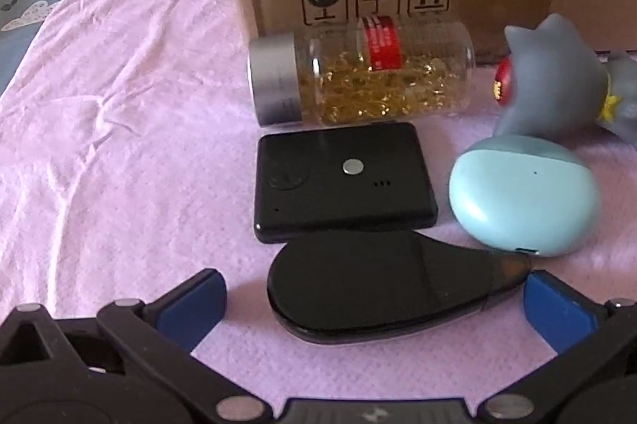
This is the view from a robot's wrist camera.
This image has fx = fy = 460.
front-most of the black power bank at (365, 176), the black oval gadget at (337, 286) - The black oval gadget
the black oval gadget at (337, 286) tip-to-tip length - 8 centimetres
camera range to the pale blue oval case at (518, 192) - 15 centimetres
